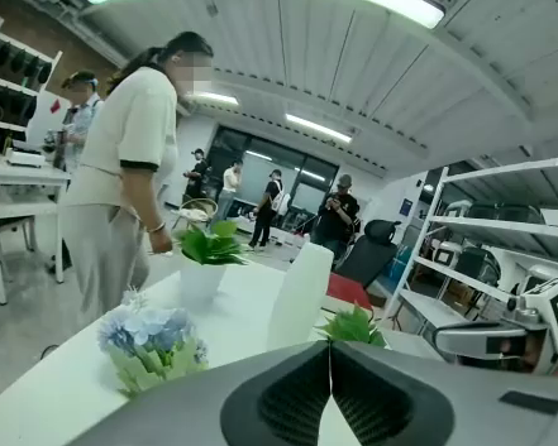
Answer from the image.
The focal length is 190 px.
camera range to the spot at pixel x=386, y=258: 0.93 m
range to the spot at pixel x=483, y=121: 1.36 m
nearer to lens (the spot at pixel x=218, y=91 / the spot at pixel x=410, y=124): The spot at pixel x=410, y=124
extra camera distance the spot at pixel x=244, y=138 compared to the spot at pixel x=358, y=134: 1.68 m
depth at the spot at pixel x=186, y=253: 0.39 m
estimated 3D distance, the spot at pixel x=244, y=138 to the spot at pixel x=483, y=121: 5.03 m
